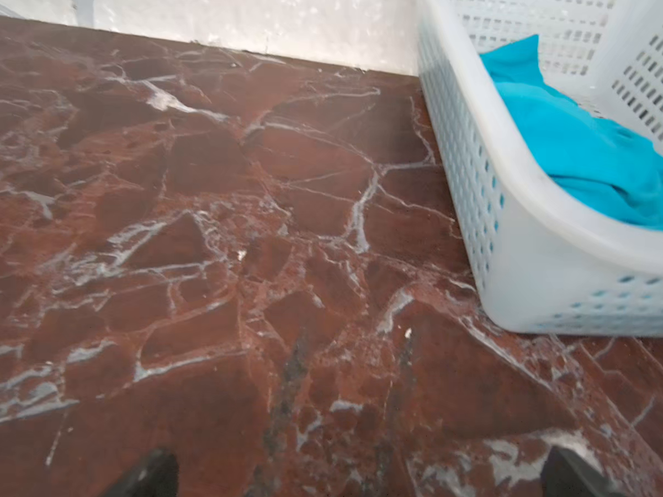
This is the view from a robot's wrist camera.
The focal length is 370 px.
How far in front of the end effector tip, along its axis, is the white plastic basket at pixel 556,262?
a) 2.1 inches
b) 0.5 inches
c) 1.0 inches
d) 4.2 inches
a) 2.1 inches
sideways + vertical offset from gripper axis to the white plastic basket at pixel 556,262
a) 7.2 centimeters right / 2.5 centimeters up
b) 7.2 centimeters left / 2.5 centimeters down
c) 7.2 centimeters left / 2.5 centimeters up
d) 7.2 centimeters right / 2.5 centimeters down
a) 7.2 centimeters right / 2.5 centimeters up
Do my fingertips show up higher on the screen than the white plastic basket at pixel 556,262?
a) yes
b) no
b) no
